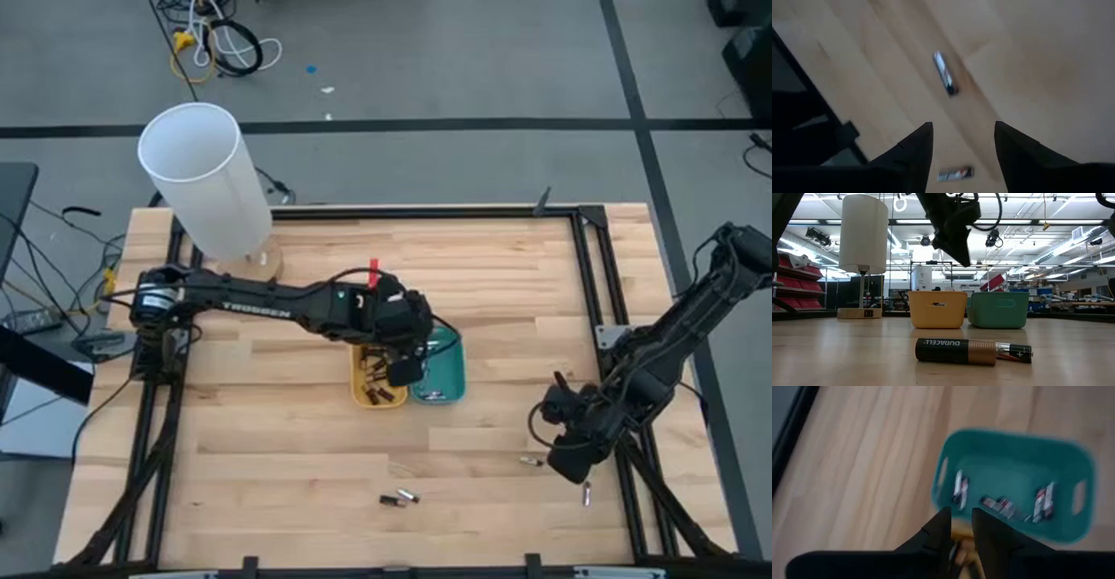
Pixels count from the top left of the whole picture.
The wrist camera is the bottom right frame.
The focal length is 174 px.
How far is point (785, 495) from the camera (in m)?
0.29
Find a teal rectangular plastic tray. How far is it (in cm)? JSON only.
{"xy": [1016, 487], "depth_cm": 22.9}
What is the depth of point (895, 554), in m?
0.03
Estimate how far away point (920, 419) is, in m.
0.28
